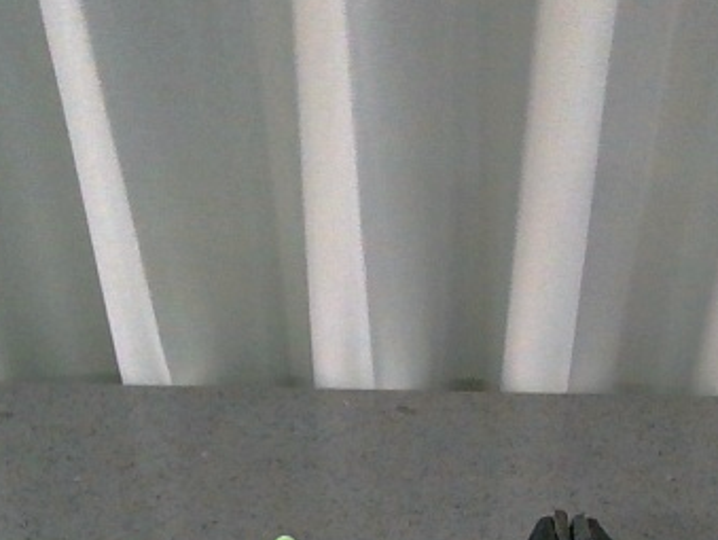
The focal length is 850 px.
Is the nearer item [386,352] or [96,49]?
[96,49]

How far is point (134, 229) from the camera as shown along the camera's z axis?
0.588m

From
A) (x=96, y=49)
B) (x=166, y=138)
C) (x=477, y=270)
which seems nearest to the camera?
(x=96, y=49)

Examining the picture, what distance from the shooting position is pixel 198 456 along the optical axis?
22.70 inches

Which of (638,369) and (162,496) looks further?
(638,369)

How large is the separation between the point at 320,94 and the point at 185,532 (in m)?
0.280

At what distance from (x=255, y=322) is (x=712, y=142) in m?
0.368

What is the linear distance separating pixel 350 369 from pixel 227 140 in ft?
0.602

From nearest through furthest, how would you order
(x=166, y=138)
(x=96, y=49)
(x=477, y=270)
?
(x=96, y=49) < (x=166, y=138) < (x=477, y=270)

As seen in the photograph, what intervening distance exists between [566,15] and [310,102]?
0.549 feet

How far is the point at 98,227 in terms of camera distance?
0.596 m

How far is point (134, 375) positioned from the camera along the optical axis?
660mm

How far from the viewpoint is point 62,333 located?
2.276 ft

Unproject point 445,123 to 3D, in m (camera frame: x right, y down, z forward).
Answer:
(0.060, -0.097, 0.581)

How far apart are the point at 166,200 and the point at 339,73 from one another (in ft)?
0.502

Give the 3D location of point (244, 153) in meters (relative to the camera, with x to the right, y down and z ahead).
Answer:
(-0.078, -0.079, 0.622)

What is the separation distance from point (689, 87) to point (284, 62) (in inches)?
10.58

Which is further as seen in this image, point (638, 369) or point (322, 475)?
point (638, 369)

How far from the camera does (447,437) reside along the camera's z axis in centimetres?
58.7

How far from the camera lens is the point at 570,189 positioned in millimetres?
553

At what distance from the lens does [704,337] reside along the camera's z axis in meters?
0.640

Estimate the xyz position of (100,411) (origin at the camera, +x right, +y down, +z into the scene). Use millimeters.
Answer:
(-184, 104, 631)

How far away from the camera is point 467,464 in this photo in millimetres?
557
